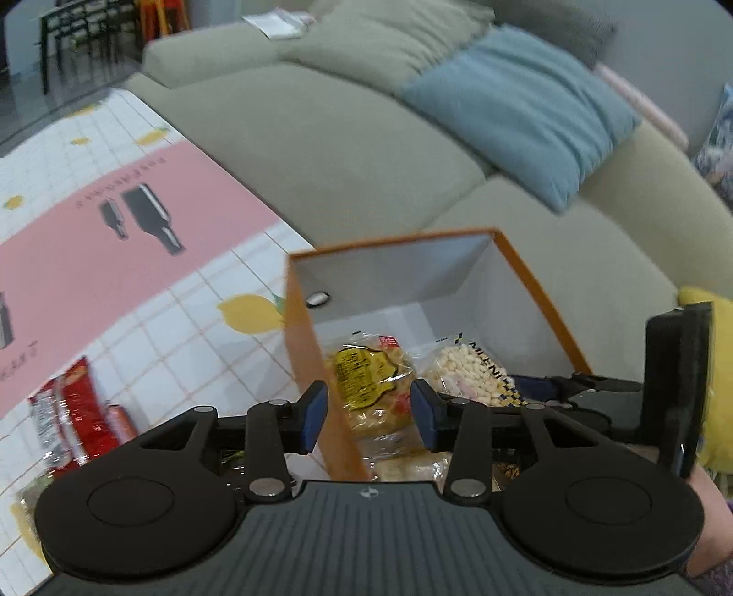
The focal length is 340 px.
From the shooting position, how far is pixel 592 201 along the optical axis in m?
0.661

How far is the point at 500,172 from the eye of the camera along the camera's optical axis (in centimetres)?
59.4

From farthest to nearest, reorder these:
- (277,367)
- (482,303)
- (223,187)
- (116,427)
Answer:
1. (223,187)
2. (482,303)
3. (277,367)
4. (116,427)

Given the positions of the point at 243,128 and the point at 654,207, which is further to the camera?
the point at 654,207

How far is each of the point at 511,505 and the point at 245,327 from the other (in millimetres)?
302

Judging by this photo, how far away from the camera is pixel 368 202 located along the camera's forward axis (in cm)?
45.5

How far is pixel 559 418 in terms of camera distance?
3.30 inches

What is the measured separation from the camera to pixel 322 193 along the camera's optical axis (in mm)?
448

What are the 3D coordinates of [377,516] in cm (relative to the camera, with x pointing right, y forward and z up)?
(0.2, 5.3, -3.8)

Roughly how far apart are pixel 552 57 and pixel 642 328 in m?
0.606

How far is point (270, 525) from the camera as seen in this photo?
1.94 inches

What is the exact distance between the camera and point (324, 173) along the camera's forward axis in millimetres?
472

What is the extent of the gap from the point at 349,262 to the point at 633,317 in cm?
49.5

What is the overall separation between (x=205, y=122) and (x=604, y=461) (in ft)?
2.248

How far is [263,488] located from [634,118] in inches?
35.75

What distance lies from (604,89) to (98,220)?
974mm

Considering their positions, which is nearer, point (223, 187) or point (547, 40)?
point (223, 187)

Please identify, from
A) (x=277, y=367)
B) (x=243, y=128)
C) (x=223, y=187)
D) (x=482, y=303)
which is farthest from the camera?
(x=243, y=128)

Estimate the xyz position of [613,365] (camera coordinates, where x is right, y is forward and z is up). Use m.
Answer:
(0.338, 0.380, -0.082)

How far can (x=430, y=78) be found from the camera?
23.73 inches

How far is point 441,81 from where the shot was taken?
59.0 centimetres

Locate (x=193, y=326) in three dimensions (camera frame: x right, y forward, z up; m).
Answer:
(-0.170, 0.302, -0.019)
